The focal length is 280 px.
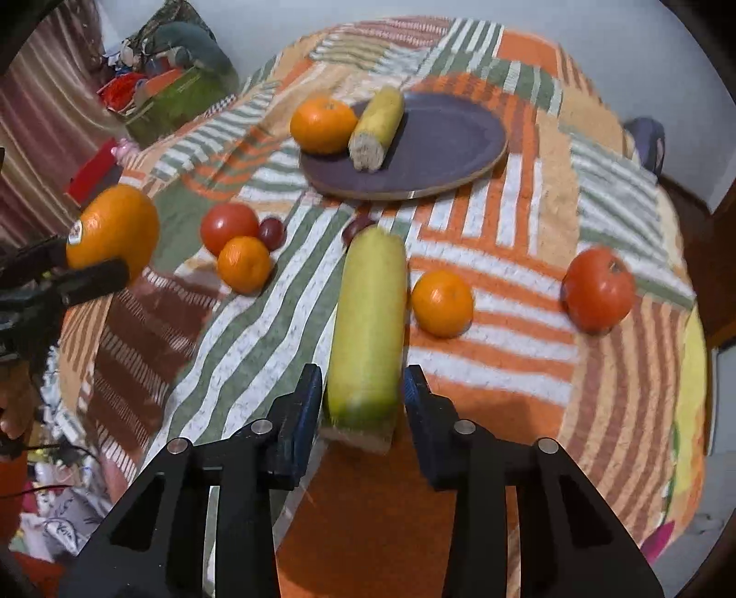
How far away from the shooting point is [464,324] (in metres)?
0.14

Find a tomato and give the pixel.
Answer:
(598, 290)

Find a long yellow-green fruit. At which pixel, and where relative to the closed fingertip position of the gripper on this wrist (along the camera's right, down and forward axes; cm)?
(368, 312), offset (0.3, -3.3, -0.3)

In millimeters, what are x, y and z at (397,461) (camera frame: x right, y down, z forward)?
(17, 72, 116)

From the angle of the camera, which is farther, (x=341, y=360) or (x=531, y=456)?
(x=341, y=360)

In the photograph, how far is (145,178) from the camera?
11.46 inches

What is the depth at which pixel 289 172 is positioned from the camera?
0.24 meters

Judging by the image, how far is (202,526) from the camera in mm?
50

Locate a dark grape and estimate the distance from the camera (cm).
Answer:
(272, 232), 19.6 cm

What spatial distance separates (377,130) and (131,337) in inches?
10.60

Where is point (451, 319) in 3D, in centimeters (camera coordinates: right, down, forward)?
(4.5, 0.7, 13.5)

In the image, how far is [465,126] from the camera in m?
0.22

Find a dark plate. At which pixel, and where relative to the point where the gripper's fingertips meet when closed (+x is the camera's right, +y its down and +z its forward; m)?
(451, 134), offset (0.084, -0.195, 0.090)

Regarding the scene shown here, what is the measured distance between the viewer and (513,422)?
0.381 ft

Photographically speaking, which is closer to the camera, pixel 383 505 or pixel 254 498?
pixel 254 498

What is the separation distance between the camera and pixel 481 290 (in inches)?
6.24

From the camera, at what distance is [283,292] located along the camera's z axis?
7.01 inches

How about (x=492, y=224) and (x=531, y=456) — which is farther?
(x=492, y=224)

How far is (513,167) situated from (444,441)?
0.719 ft

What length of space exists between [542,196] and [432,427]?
0.614 feet

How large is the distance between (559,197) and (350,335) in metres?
0.18
